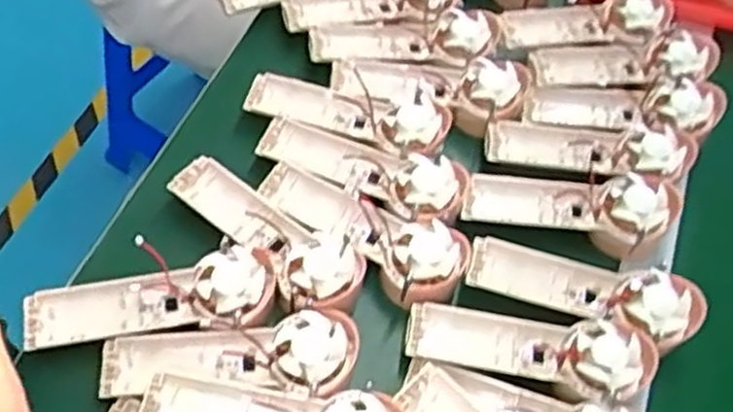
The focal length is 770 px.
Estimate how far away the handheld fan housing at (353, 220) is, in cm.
60.5
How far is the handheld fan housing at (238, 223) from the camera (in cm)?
59.5
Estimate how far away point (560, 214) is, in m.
0.63
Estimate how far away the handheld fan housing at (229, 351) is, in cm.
53.5
